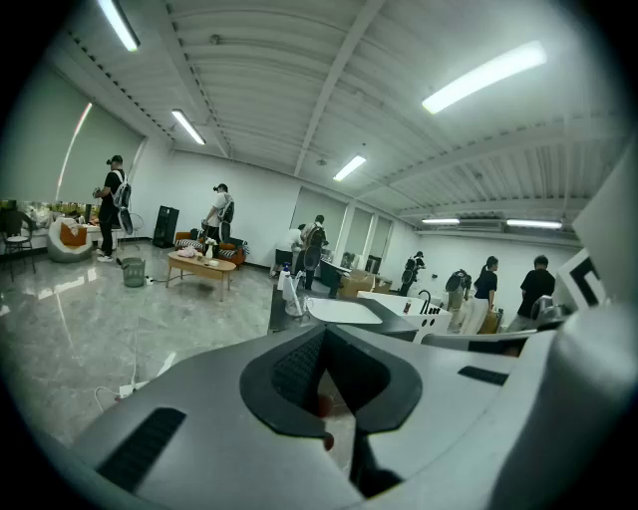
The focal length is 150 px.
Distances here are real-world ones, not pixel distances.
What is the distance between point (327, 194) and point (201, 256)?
3.57m

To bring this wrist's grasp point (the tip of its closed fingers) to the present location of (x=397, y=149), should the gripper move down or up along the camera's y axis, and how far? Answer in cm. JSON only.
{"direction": "up", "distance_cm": 169.9}

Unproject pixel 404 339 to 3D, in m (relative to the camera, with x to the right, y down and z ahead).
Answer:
(0.434, 0.466, 0.686)

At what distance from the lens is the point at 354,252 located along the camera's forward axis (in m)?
4.80

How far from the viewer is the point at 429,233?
4676 millimetres

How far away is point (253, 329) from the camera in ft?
4.75

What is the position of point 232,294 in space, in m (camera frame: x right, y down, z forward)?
(-1.357, 0.630, 2.023)

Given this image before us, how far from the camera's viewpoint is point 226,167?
324.8 cm

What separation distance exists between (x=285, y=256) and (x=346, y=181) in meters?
2.52

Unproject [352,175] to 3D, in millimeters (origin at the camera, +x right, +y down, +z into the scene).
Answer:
(706, -1860, 3376)

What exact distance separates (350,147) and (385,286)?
3601mm

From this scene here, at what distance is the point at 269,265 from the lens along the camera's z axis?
12.941ft

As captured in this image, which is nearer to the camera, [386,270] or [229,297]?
[229,297]

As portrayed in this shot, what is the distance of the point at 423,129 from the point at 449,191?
1.82m

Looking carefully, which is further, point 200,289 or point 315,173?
point 315,173

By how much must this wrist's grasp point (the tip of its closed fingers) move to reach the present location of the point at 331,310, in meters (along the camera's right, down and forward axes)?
(0.038, 0.264, 0.683)

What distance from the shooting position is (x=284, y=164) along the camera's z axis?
3529mm

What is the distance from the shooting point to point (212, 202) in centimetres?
326.1

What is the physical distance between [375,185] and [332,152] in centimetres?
138.6

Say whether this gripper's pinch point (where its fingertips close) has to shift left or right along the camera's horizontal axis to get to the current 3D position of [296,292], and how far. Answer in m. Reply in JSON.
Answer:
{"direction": "left", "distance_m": 0.172}

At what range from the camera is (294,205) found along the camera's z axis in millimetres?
4018

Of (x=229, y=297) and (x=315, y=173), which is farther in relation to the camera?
(x=315, y=173)

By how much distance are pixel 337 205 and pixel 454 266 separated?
4.21m

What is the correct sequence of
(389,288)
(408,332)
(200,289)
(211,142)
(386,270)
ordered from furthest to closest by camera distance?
(386,270) → (389,288) → (211,142) → (200,289) → (408,332)

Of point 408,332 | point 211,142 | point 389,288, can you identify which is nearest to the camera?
point 408,332

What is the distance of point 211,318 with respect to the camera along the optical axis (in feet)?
4.41

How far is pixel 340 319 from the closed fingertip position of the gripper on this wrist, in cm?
65.0
